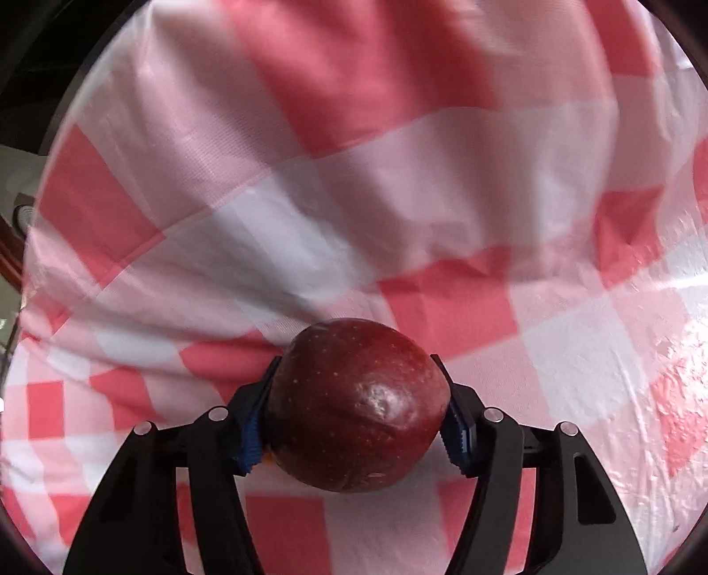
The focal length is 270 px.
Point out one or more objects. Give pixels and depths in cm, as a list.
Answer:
- red-and-white checked tablecloth (309, 186): 9.3 cm
- dark red apple (358, 406): 7.2 cm

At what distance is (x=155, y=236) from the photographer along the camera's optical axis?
0.098 m

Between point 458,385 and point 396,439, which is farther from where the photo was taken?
point 458,385

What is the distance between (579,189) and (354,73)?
12.2 centimetres

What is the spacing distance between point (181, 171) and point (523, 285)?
0.557ft

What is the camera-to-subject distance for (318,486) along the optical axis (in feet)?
0.257

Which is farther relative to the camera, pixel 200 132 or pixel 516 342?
pixel 516 342

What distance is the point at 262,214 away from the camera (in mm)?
99

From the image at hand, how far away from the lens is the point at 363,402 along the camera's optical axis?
73mm

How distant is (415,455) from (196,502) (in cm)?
6.8

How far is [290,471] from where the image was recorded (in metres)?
0.080

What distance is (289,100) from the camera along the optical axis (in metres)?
0.066

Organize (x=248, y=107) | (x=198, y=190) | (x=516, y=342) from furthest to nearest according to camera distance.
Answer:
(x=516, y=342)
(x=198, y=190)
(x=248, y=107)

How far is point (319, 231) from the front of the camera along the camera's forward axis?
0.358 feet

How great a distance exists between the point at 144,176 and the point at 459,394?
0.148m

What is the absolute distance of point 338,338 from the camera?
0.279ft

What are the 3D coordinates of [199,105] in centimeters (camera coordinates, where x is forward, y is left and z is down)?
(6.1, 5.0, -6.0)

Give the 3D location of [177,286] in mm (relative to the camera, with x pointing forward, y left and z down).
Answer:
(119, 92, -4)
